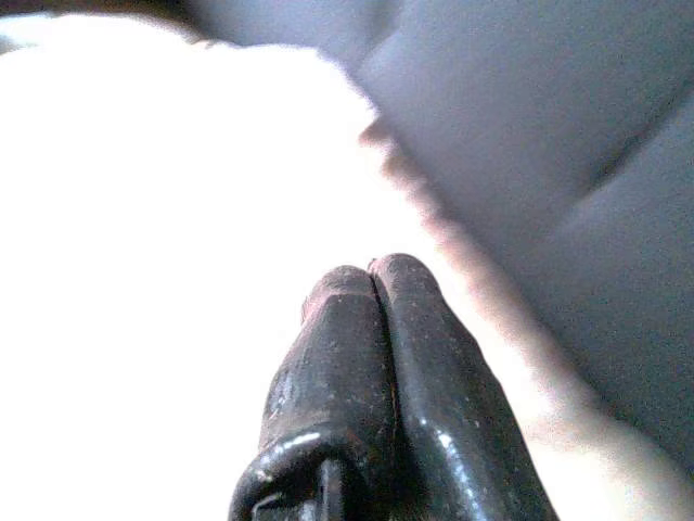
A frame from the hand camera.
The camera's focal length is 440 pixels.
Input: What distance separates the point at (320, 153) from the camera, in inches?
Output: About 15.1 inches.
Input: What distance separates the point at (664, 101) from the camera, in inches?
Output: About 11.3 inches.
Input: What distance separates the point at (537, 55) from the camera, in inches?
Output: About 12.9 inches.
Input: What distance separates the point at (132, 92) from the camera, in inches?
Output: About 15.5 inches.
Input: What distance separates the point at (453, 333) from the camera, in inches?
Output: About 2.6 inches.
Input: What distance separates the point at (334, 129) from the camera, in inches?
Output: About 16.4 inches.
